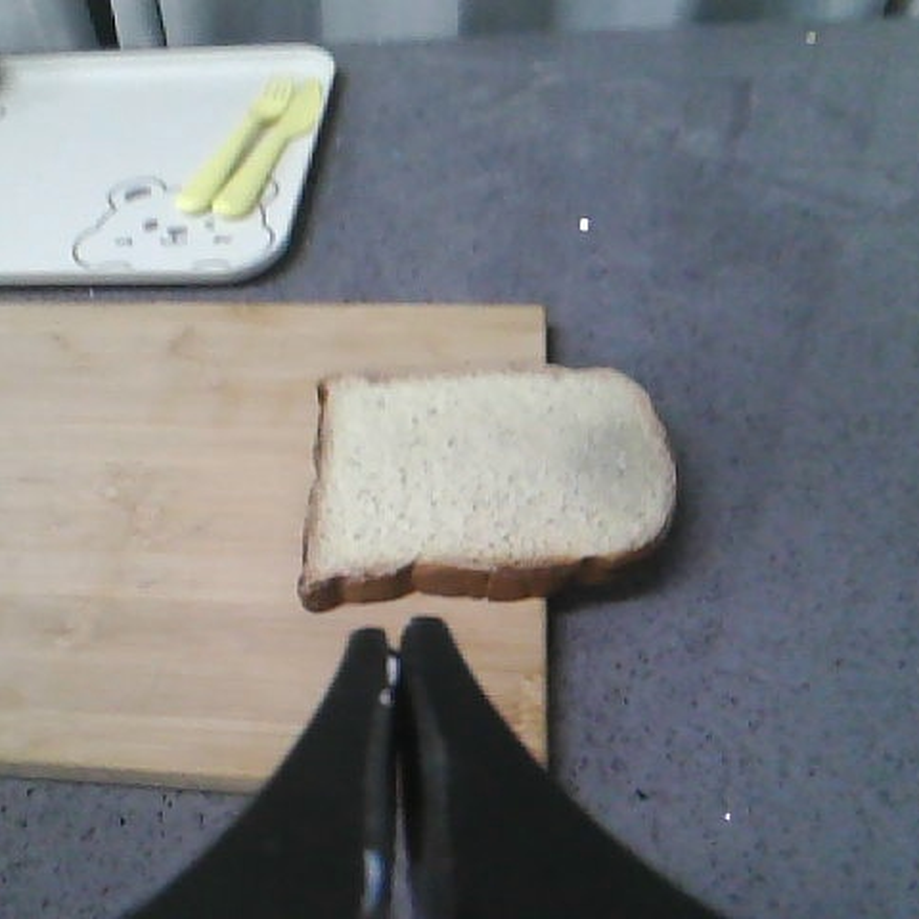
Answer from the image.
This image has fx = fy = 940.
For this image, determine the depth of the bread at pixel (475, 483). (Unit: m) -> 0.352 m
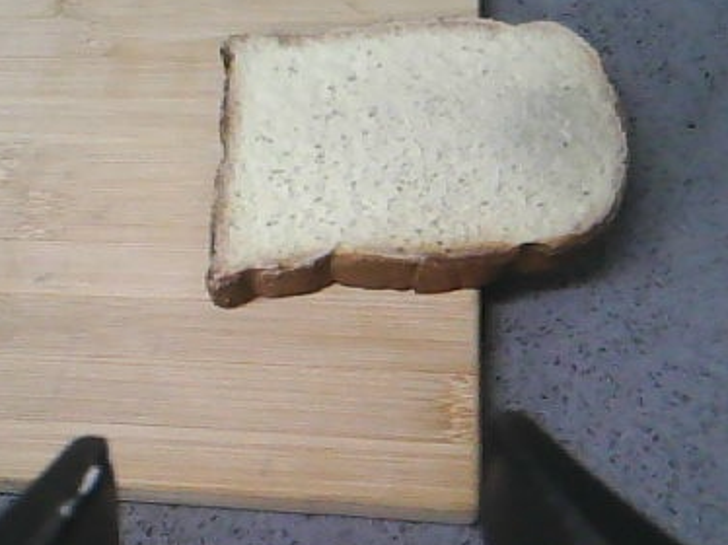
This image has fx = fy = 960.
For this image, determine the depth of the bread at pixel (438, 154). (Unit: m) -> 0.321 m
